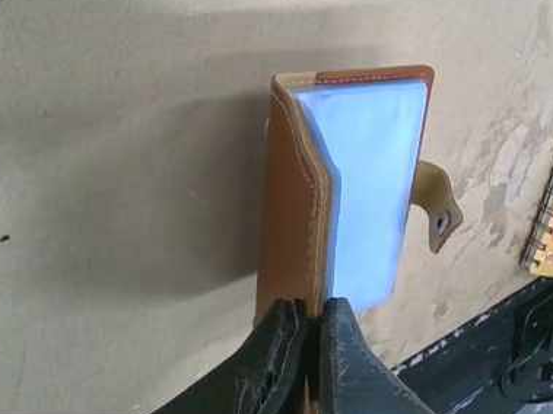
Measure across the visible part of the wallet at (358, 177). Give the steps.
Actual size: about 9.4 cm
Endpoints: (358, 70), (358, 312)
Size in pixels = 312 - 70 = 242 px
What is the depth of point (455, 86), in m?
0.321
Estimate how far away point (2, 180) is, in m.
0.178
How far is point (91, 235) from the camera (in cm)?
20.4
